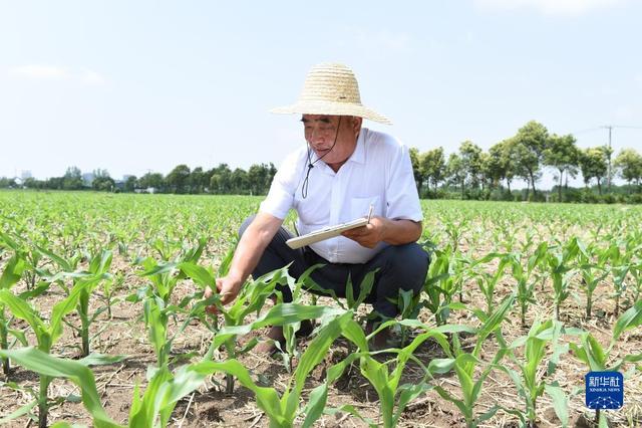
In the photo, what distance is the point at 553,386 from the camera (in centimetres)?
177

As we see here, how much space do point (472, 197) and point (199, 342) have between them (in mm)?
51214

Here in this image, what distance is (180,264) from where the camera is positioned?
2.06m

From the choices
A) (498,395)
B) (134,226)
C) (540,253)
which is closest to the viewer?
(498,395)

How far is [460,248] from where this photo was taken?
6.85 meters

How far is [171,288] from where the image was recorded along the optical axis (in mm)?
2689

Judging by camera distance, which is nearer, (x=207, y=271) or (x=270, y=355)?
(x=207, y=271)

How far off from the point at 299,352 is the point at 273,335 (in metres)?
0.29

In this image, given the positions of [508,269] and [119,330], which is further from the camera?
[508,269]

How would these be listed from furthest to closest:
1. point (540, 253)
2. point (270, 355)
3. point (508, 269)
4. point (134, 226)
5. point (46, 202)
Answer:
point (46, 202), point (134, 226), point (508, 269), point (540, 253), point (270, 355)

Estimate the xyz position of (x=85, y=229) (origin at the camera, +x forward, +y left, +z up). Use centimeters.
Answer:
(638, 290, -19)

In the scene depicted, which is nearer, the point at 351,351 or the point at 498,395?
the point at 498,395

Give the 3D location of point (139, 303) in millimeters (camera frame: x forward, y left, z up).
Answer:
(3652, 1280, -635)

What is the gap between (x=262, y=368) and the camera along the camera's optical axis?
249 cm

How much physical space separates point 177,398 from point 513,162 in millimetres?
56206

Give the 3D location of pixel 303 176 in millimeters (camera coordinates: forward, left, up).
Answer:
(2803, 95, 204)

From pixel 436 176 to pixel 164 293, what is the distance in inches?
2489

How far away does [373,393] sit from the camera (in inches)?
87.2

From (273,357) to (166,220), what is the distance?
672 cm

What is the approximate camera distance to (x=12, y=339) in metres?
2.83

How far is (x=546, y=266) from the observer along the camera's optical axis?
3.50m

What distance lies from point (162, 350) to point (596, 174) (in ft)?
192

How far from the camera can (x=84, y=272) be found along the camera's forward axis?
2320 mm
